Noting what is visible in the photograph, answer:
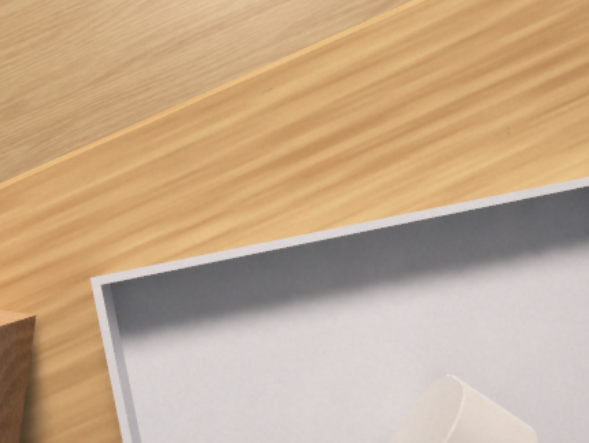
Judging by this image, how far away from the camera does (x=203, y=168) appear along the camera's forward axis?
0.25m

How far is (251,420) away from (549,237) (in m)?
0.11

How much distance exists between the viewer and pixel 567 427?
0.814 ft

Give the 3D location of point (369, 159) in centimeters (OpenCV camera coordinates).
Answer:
(2.4, -2.0, 25.1)

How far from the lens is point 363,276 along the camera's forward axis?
24.7 centimetres

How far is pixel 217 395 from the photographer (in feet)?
0.80

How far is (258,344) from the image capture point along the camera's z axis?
0.24 meters

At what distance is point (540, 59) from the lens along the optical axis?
0.26 meters

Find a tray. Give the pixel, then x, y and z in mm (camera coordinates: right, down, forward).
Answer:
[352,344], at (18, 39, 246)

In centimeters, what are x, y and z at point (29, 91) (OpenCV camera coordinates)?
(-33.7, -16.6, 97.7)

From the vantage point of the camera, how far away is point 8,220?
246 mm

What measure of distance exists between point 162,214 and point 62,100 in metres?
0.79

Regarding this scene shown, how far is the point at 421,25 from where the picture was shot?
0.831 ft
